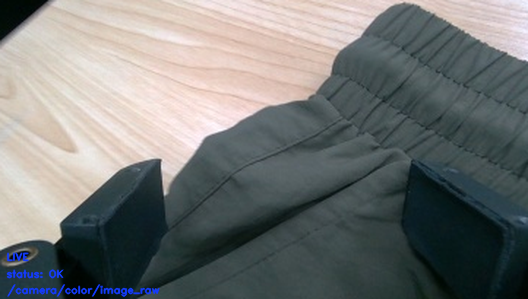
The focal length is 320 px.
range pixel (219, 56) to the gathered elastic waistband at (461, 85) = 0.109 meters
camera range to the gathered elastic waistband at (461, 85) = 0.104 meters
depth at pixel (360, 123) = 0.109 meters
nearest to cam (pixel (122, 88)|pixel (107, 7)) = Pixel (122, 88)
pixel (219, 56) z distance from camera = 0.164 meters
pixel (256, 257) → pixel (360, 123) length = 0.056 meters
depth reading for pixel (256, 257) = 0.096 meters
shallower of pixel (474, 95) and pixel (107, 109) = Pixel (474, 95)
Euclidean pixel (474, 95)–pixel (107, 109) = 0.160 meters
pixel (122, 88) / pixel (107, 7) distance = 0.076 meters
